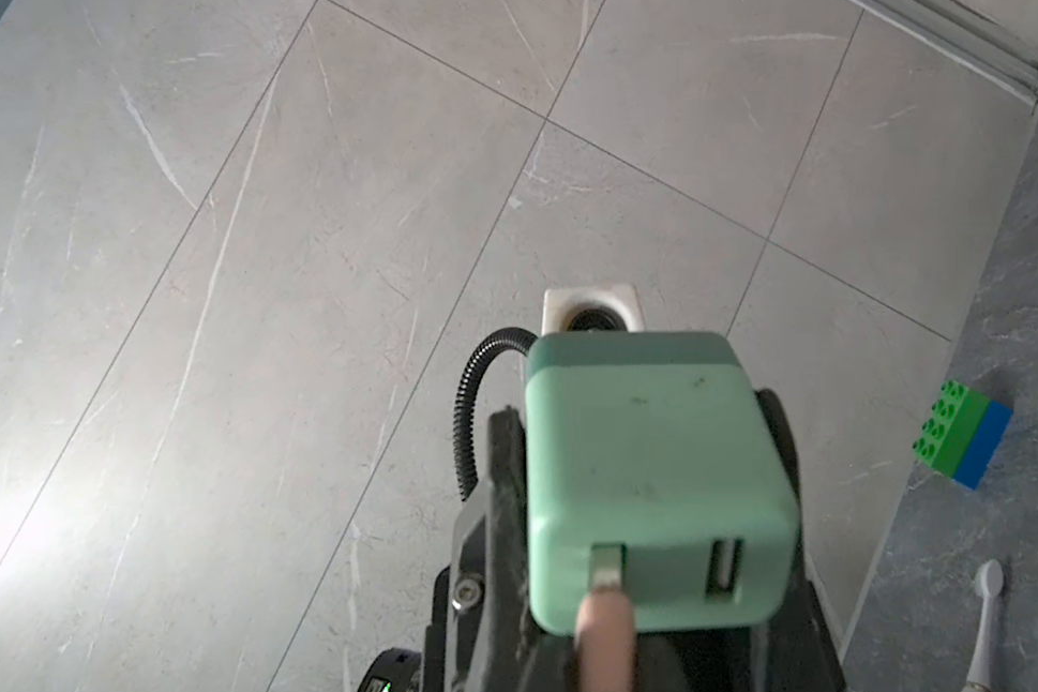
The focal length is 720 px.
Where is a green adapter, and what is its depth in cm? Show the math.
Pixel: (652, 456)
Opposite edges: (528, 484), (787, 479)
Apparent size = sqrt((787 - 528)^2 + (484 - 479)^2) = 259 px
Physical size: about 3.9 cm
Depth = focal length * physical size / apparent size = 720 * 3.9 / 259 = 10.8 cm
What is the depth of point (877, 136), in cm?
76.0
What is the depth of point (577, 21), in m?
0.734
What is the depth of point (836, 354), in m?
0.719
